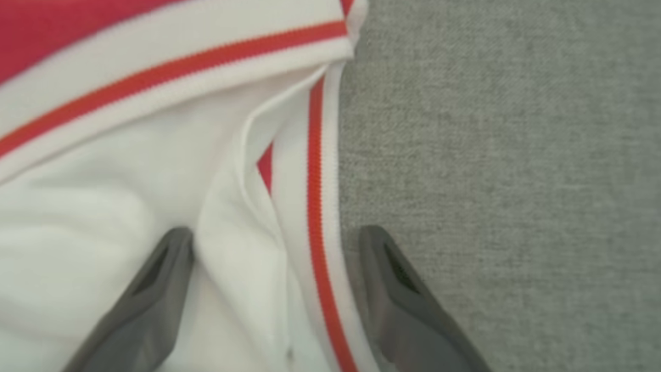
Query: Not the pixel distance, the real one: how far is the point at [302, 162] from the point at [635, 355] (cm)?
Result: Approximately 8.4 centimetres.
Query: How far does the point at [574, 151] lie from the point of view of this shot (cm)?
Result: Around 11.2 centimetres.
Query: How much farther off is the point at [653, 26] than the point at [543, 238] (cm)?
Result: About 2.6 centimetres.
Query: Please report the distance between the lens and the point at [302, 162]. Use cm.
Result: The camera is 9.9 centimetres from the point at [302, 162].
Query: Give me the range from the camera to the point at [485, 276]. Use cm.
Result: Roughly 9.8 centimetres.
Query: Tell me the distance from the viewpoint to the point at [86, 17]. Use cm.
Result: 9.5 centimetres or so.
